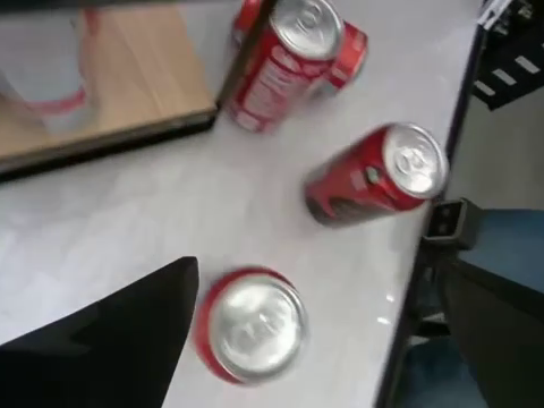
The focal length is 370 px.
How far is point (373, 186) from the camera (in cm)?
25.0
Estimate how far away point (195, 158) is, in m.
0.320
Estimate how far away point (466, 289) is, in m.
0.090
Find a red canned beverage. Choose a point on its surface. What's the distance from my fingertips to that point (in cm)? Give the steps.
Where the fingertips would meet: pixel (314, 271), depth: about 11.0 cm
Red canned beverage: pixel (387, 173), depth: about 24.0 cm
Ahead = object depth - fingertip depth = 24.0 - 11.0 = 13.0 cm
Right of the fingertips: about 5.9 cm
Down from the fingertips: about -4.1 cm
Distance = sqrt(ahead^2 + right^2 + down^2) = sqrt(13.0^2 + 5.9^2 + (-4.1)^2) = 14.9 cm
